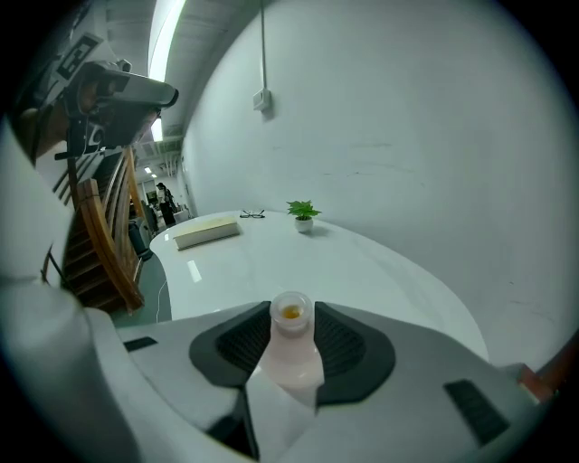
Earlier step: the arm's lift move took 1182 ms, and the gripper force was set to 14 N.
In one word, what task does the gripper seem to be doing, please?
Grasping
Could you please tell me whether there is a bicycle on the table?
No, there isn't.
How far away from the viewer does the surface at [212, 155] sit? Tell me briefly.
118.8 cm.
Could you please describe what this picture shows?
A gripper holds a pale bottle-like object above a white table, on which there are a potted green plant, a pair of glasses and a flat, pale rectangular object.
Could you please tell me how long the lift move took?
1182 ms
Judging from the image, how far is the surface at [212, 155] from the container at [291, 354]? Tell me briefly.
Just about 162.1 cm.
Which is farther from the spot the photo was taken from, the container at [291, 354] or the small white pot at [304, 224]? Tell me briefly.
It would be the small white pot.
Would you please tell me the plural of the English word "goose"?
Geese
